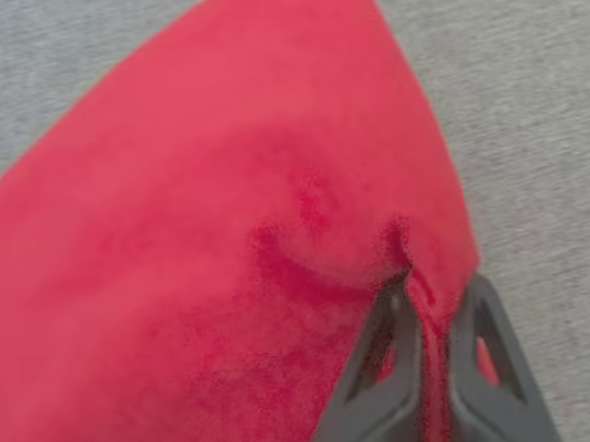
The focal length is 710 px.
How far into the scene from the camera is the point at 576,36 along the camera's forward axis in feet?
0.60

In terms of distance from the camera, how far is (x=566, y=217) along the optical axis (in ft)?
0.56

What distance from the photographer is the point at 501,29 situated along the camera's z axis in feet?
0.61

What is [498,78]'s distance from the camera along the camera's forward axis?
0.18 metres

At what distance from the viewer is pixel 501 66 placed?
7.23 inches

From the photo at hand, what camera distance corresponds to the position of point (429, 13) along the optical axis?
192 millimetres

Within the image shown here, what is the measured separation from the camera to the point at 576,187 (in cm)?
17.1

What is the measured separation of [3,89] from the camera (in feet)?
0.69
